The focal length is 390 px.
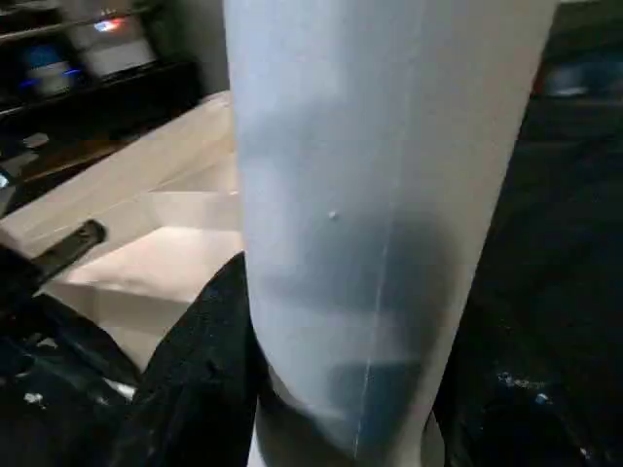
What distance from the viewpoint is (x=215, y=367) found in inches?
2.44

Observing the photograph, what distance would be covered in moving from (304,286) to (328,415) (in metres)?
0.03

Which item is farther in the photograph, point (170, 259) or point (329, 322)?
point (170, 259)

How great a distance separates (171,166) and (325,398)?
38.9 cm

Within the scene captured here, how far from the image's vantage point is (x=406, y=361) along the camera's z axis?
6.5 cm

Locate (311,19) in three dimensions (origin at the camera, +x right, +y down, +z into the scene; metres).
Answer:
(0.000, -0.026, 0.045)

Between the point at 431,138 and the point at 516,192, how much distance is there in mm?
310

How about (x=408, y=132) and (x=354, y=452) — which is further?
(x=354, y=452)

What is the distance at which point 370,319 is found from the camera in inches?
2.38

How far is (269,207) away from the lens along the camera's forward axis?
0.06m

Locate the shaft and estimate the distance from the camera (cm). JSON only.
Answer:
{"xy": [390, 214], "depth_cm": 5.4}

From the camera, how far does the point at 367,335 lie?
0.06 m

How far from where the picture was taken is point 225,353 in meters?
0.07

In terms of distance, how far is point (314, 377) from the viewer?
0.07 meters

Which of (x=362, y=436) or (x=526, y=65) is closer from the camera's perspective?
(x=526, y=65)

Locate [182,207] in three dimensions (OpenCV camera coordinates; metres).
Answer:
(-0.105, -0.024, 0.313)

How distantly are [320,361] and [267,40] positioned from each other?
0.162 ft

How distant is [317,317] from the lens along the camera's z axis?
0.204 ft
